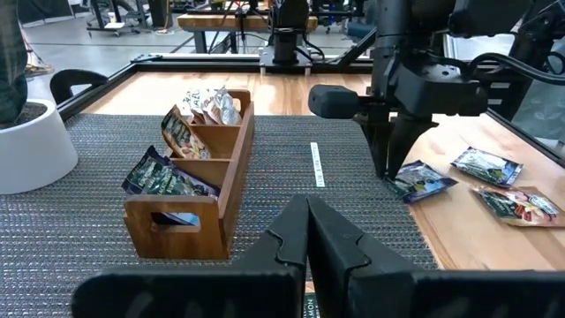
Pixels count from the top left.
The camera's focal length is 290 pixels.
Vertically in the frame, which direction is the packet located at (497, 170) from the wooden tray located at (200, 242): down or up?
Answer: Up
Camera-relative depth: does the wooden tray located at (200, 242) move closer or farther to get to the packet?
Answer: Farther
The packet: which way does the wooden tray located at (200, 242) have to move to get there, right or left?
Answer: Right
